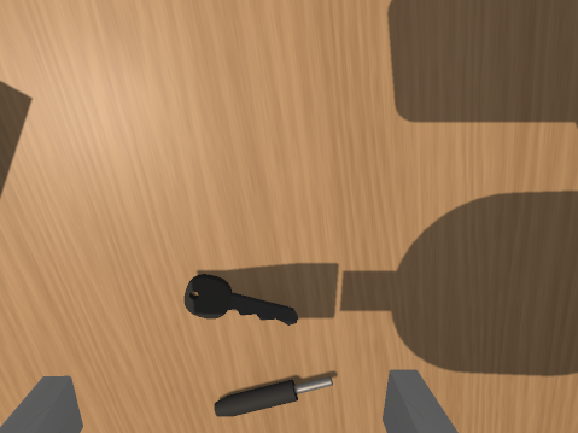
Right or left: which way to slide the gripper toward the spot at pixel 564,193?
Pretty sure it's right.

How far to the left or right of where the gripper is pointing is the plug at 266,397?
1.0 cm right, more or less.

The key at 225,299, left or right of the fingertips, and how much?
Estimate: 0.7 cm left.

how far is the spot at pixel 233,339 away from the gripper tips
6.6 cm.

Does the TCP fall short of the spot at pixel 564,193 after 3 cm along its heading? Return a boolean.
true

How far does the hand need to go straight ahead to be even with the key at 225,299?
Roughly 5.7 cm.

